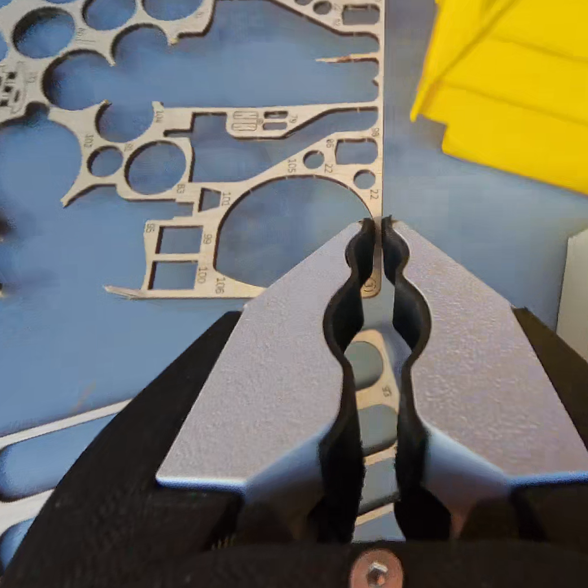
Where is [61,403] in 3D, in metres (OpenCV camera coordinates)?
(-0.074, 0.036, 0.176)

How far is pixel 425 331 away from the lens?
0.087 meters

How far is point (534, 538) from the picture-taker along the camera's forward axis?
56mm

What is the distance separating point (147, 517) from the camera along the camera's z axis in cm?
6.7

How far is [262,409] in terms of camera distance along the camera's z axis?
7.8 centimetres

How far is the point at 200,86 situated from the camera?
0.661 feet

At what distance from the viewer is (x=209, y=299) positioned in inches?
7.09

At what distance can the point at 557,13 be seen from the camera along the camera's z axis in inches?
3.92

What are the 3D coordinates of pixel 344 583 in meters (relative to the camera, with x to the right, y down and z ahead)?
(0.006, 0.032, 0.052)

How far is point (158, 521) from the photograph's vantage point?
6.6cm

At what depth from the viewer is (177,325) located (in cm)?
18.0
